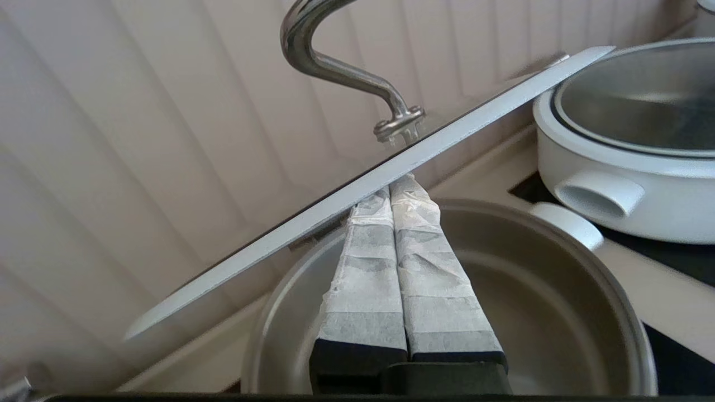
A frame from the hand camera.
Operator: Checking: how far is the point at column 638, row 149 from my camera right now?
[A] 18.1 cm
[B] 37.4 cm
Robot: [B]
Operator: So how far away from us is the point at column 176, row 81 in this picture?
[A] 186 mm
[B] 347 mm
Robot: [B]
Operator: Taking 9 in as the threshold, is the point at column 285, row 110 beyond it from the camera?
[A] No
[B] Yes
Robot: [B]
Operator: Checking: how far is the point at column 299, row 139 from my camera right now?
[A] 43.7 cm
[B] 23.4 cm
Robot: [A]
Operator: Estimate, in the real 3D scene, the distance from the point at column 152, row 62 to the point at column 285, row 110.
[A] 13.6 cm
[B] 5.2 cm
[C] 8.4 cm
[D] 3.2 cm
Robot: [A]
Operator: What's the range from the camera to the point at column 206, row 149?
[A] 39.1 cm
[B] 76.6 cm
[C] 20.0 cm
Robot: [A]
